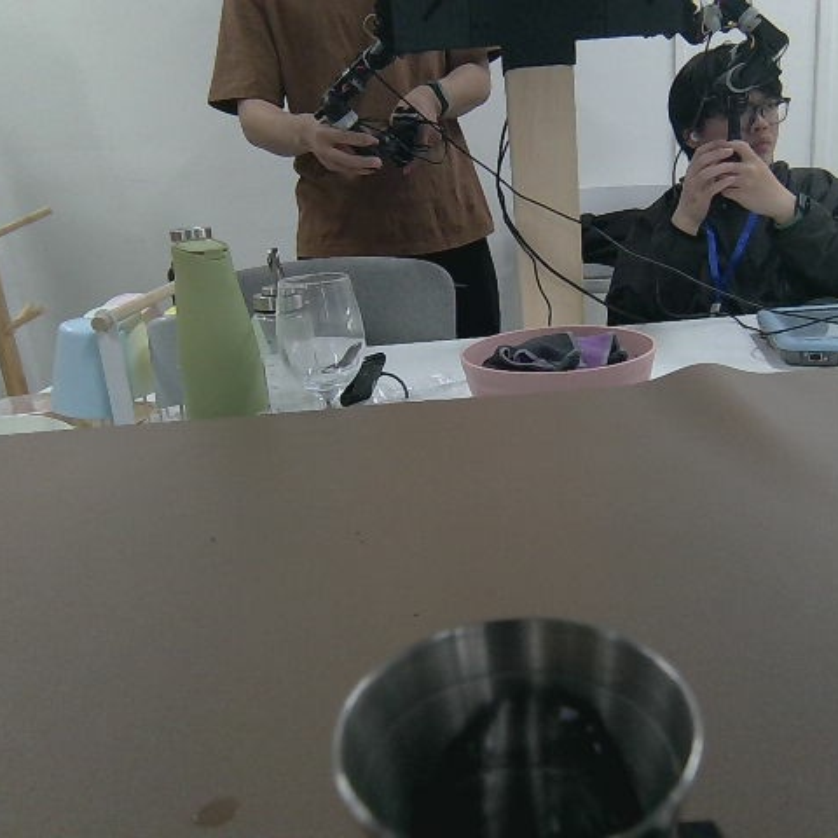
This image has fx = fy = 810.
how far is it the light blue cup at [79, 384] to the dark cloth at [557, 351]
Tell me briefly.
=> Straight line: 45.6 cm.
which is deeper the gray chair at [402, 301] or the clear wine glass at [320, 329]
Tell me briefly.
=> Looks like the gray chair.
